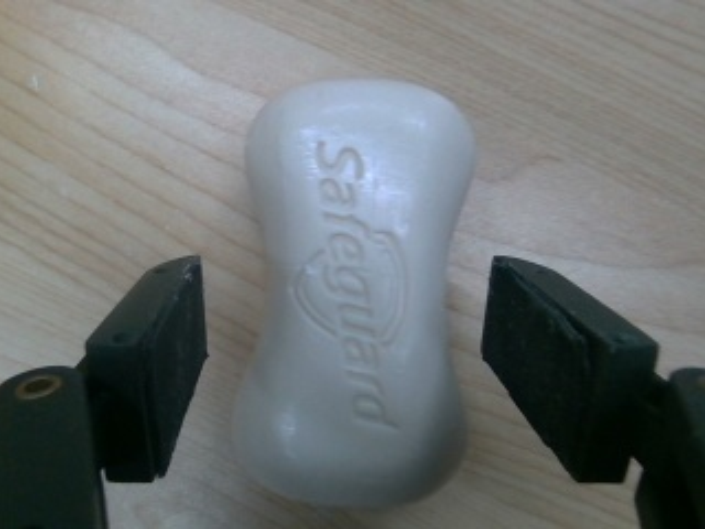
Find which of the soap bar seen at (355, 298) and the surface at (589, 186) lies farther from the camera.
The surface at (589, 186).
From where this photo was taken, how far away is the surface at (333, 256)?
0.09 meters.
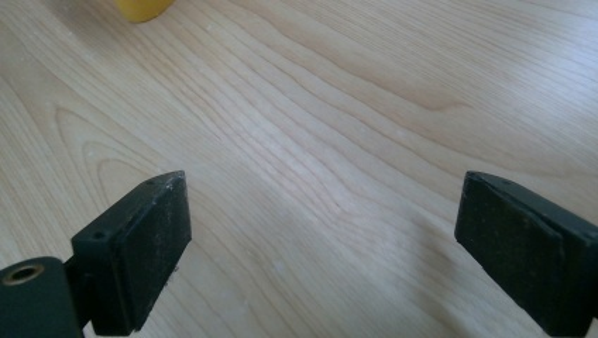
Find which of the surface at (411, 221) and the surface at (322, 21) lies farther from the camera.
The surface at (322, 21).
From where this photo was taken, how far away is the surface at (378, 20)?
0.17 meters.
